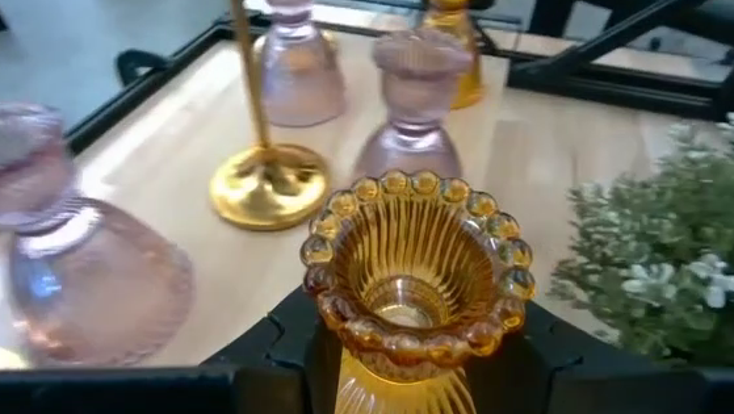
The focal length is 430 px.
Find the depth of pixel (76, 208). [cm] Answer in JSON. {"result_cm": 15.3}
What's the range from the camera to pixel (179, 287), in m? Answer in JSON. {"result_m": 0.200}
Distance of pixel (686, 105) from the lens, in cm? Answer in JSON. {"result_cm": 59.4}
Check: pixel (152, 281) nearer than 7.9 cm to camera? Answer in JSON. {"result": false}
